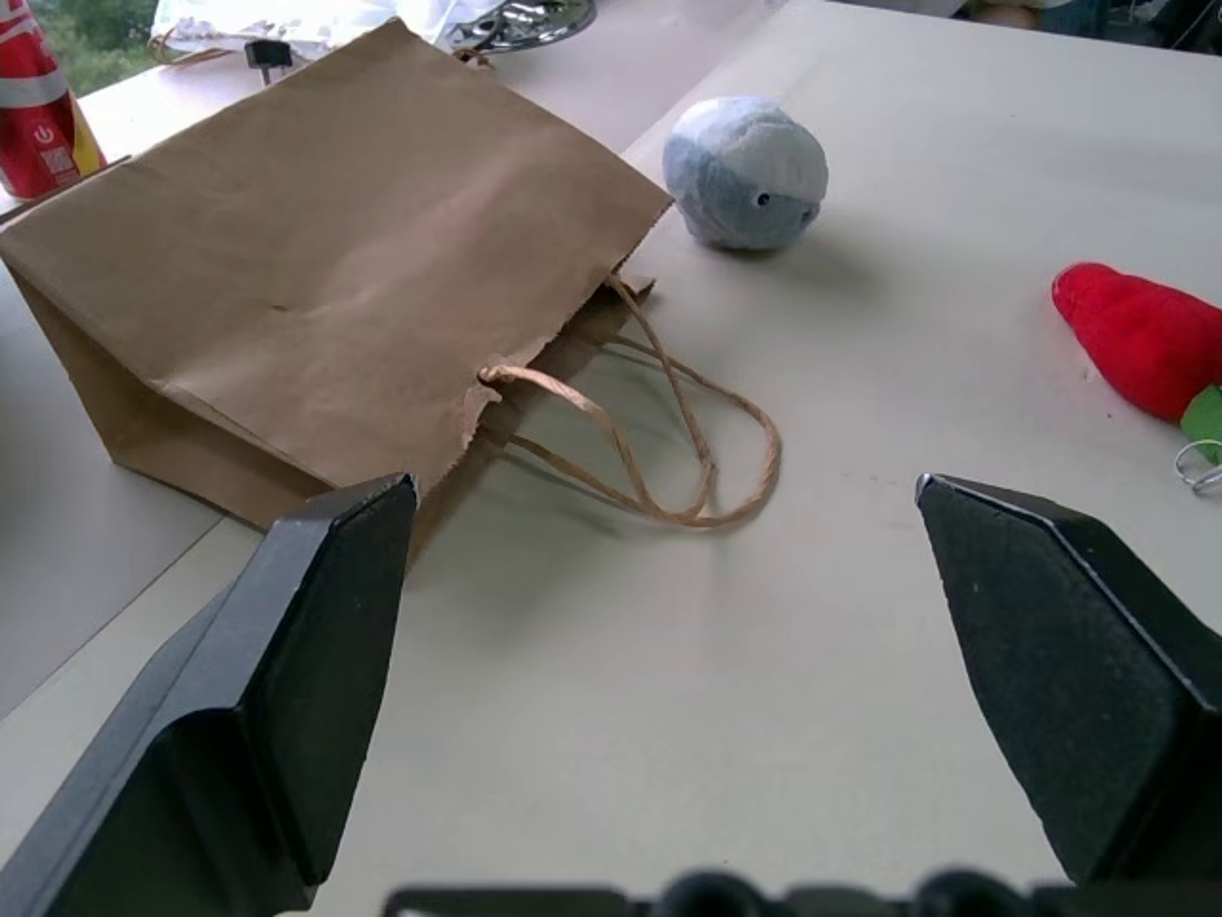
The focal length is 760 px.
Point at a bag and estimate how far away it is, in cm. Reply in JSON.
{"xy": [323, 270], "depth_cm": 26.6}
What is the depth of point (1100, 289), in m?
0.31
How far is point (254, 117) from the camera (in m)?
0.28
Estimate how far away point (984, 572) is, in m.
0.09
